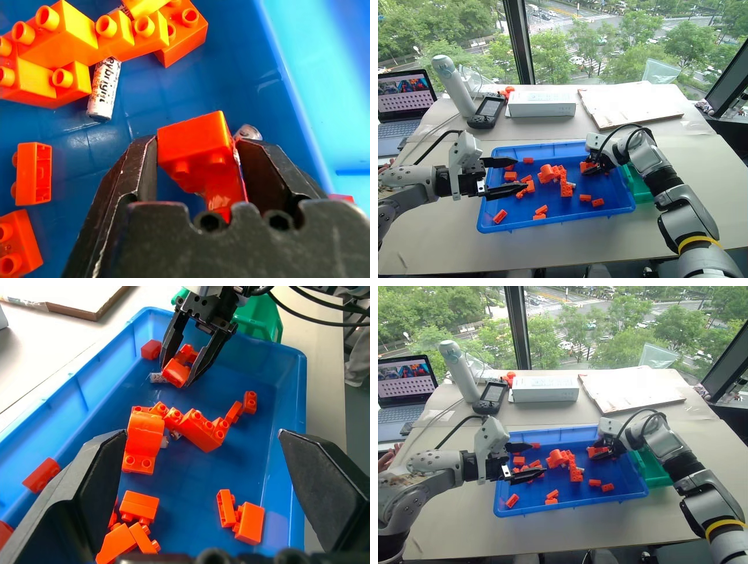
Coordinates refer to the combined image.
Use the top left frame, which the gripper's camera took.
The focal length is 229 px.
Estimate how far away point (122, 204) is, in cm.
6.3
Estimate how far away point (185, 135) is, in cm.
9.8
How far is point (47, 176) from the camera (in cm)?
12.1
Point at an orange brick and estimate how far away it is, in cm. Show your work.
Pixel: (199, 153)
Edges: (174, 180), (238, 161)
Span in pixels = sqrt((238 - 174)^2 + (180 - 161)^2) = 67 px
Actual span ≈ 2.9 cm
Depth = focal length * actual span / span in pixels = 229 * 2.9 / 67 = 9.9 cm
